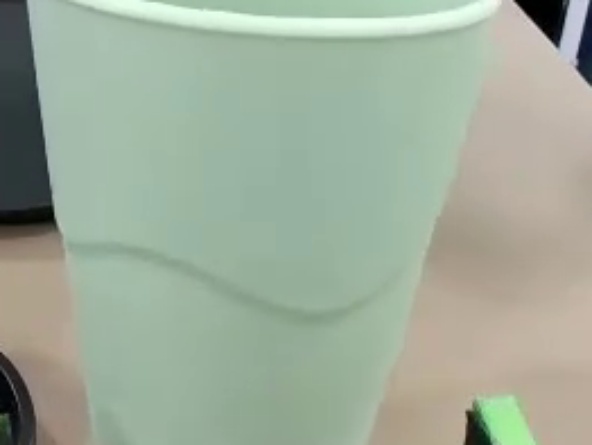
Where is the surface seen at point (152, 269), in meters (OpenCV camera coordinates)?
(-0.024, 0.008, 0.138)

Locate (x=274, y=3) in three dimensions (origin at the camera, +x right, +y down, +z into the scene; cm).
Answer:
(-0.5, -5.2, 19.0)

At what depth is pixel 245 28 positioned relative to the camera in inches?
4.30

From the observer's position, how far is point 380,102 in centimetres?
12.1

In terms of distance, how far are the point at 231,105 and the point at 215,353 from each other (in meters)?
0.05

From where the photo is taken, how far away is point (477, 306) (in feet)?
1.07

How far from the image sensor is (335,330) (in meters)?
0.15

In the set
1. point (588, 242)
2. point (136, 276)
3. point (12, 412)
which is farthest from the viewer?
point (588, 242)

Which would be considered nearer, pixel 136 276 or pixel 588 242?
pixel 136 276

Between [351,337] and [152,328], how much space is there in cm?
3.7

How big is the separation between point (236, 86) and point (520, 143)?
0.38m

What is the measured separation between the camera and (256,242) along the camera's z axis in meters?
0.13

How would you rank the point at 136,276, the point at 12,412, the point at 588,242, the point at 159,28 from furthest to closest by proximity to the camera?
1. the point at 588,242
2. the point at 12,412
3. the point at 136,276
4. the point at 159,28

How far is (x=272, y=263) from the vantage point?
5.27 inches

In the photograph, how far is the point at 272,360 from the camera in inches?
5.81

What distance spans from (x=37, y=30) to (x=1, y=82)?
36.6 centimetres

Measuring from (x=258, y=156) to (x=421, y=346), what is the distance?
19.6cm

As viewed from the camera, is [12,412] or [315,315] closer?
[315,315]

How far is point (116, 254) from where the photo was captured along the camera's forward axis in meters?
0.14

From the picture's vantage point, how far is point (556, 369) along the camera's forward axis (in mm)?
296

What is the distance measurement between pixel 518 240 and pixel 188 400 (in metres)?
0.25

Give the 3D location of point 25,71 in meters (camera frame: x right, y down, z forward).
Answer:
(-0.166, -0.094, 0.482)

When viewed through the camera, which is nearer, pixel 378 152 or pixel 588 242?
pixel 378 152
